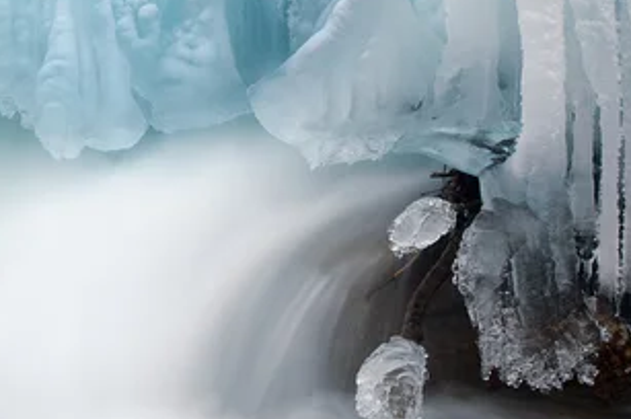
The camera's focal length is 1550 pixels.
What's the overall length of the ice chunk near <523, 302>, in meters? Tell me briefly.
Physically, the ice chunk near <523, 302> is about 0.200 meters in length.
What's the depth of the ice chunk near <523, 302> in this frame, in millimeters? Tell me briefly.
From the lens, the ice chunk near <523, 302> is about 1627 millimeters away.
